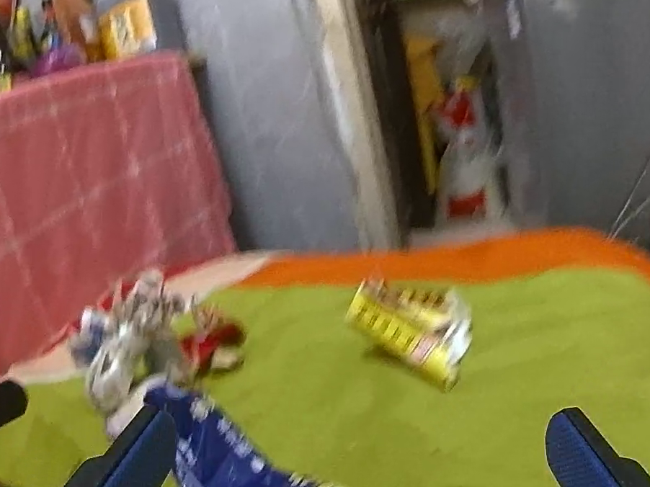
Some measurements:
object width the yellow wrapper at x=411, y=331 - 6.4 centimeters
the blue wrapper at x=251, y=477 observed depth - 17.5 centimeters
measured distance the blue wrapper at x=251, y=477 to the yellow wrapper at x=411, y=331 - 10.5 centimeters
more remote of the doorway at x=454, y=52 and the yellow wrapper at x=411, y=331 - the doorway
